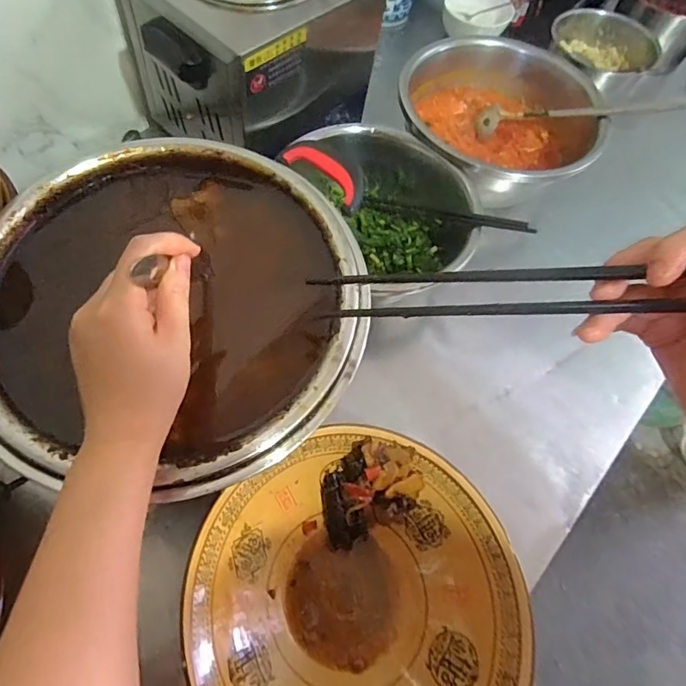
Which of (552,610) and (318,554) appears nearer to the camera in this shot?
(318,554)

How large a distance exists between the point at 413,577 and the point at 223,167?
376 mm

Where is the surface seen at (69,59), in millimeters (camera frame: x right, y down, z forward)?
(-312, -323, 501)

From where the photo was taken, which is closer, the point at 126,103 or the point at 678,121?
the point at 126,103

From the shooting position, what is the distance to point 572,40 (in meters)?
0.749

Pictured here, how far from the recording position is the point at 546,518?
505 millimetres

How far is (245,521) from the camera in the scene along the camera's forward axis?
1.337 ft

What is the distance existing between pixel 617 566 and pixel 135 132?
1296 millimetres

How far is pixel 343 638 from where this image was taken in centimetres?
41.8

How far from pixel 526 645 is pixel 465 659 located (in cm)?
4.7

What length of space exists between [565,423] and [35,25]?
682mm

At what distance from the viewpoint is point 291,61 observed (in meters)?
0.463

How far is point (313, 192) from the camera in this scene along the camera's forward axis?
1.251 ft

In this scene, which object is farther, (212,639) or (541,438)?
(541,438)

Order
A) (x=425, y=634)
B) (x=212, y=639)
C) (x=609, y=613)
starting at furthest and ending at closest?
(x=609, y=613) → (x=425, y=634) → (x=212, y=639)

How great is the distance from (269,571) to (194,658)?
0.085 m

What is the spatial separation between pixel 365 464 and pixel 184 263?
9.53 inches

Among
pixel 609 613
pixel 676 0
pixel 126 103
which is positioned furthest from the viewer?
pixel 609 613

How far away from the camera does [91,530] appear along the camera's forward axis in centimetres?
21.8

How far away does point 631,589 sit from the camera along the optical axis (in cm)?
117.3

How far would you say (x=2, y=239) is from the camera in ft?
1.079

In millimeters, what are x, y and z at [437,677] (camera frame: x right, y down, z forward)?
(66, 242, 397)

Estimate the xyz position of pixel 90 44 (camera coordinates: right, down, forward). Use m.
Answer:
(-0.292, -0.346, 0.509)
